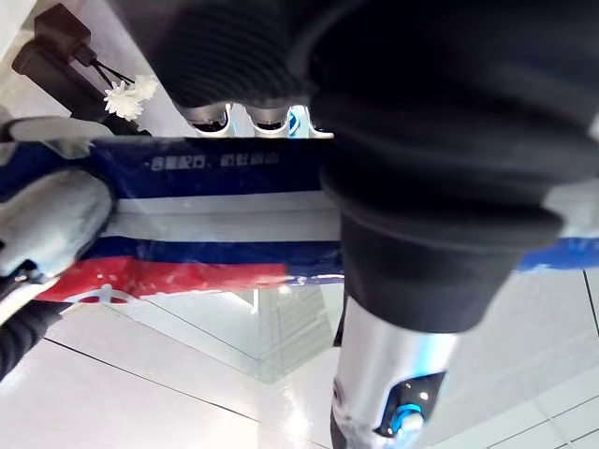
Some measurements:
Measured from the camera, the spot at x=93, y=246 is ninety-nine millimetres away.
The tube at x=216, y=215 lies at roughly ninety-eight millimetres from the camera.
Of the spot at x=103, y=146 and the spot at x=409, y=345, the one with the larger depth is the spot at x=103, y=146.
Measured from the camera, the spot at x=94, y=190 is ninety-four millimetres away.
Seen from the camera, the spot at x=175, y=35 lies at a depth of sixty-one millimetres.
Measured from the camera, the spot at x=78, y=202 is eighty-nine millimetres away.
The distance between the lens and the spot at x=43, y=240 is seventy-nine millimetres.
Between the spot at x=175, y=35 and the tube at x=216, y=215, the distance is fifty-two millimetres.
